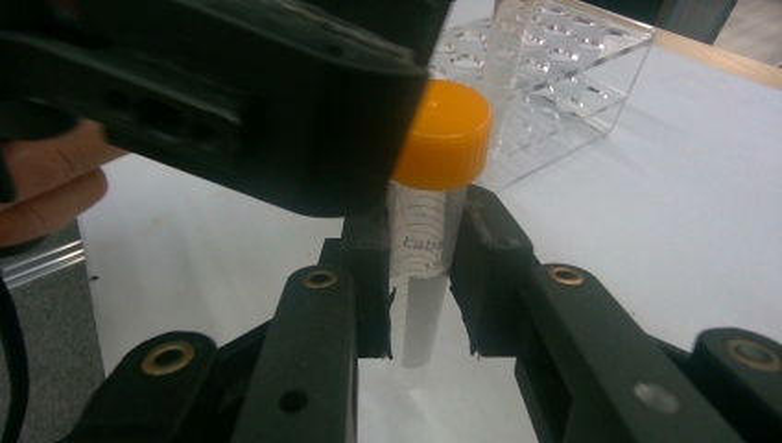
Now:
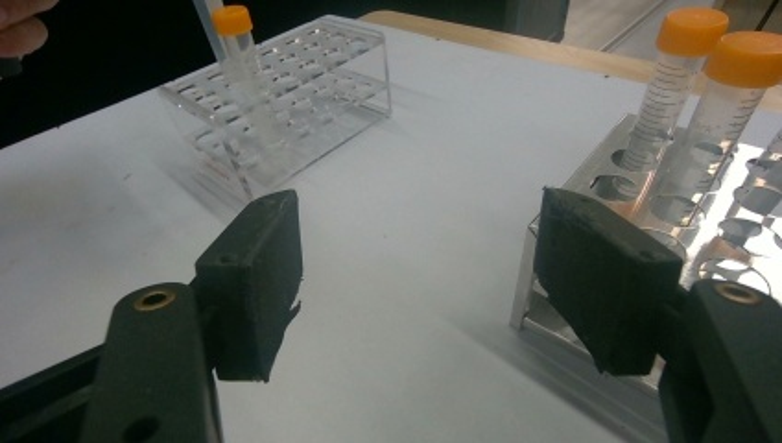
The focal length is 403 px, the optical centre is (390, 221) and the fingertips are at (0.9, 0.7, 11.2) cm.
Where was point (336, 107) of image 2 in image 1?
[564, 117]
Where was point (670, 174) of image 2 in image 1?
out of view
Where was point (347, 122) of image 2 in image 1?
[564, 136]
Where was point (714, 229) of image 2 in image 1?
out of view
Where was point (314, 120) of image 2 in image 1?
[536, 128]
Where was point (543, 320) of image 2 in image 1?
out of view
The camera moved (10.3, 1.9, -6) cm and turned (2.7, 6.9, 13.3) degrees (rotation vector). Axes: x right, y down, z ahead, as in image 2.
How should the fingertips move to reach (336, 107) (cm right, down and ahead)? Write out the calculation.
Match in image 1: (564, 117)
Lens distortion: small
Without the rotation = (564, 117) rotated by (-2.7, -6.9, -13.3) degrees = (483, 111)
Shift in x = 483 - 336 = 147 px
Pixels from centre = 483 - 390 = 93 px
Depth = (focal length × move right - pixels from centre × move ahead) / shift = (403 × 10.3 - 93 × (-6)) / 147 = (4150.9 - (-558)) / 147 = 4708.9 / 147 = 32.0 cm
Right of the camera = (x - centre x) × depth / focal length = (336 - 390) × 32.0 / 403 = -4.3 cm
Down from the camera = (y - centre y) × depth / focal length = (107 - 221) × 32.0 / 403 = -9.1 cm
Offset = (right, down, depth) - fingertips = (-4.3, -9.1, 32.0) - (0.9, 0.7, 11.2) = (-5.2, -9.8, 20.8) cm
Is that point where the fingertips would close? no
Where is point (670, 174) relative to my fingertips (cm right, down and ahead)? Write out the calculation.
Match in image 1: out of view, so can't triangulate
Depth ≈ 16.8 cm
Right of the camera = (x - centre x) × depth / focal length = (670 - 390) × 16.8 / 403 = 11.7 cm
Down from the camera = (y - centre y) × depth / focal length = (174 - 221) × 16.8 / 403 = -2.0 cm
Offset = (right, down, depth) - fingertips = (11.7, -2.0, 16.8) - (0.9, 0.7, 11.2) = (10.8, -2.7, 5.6) cm
Is that point where the fingertips would close? no
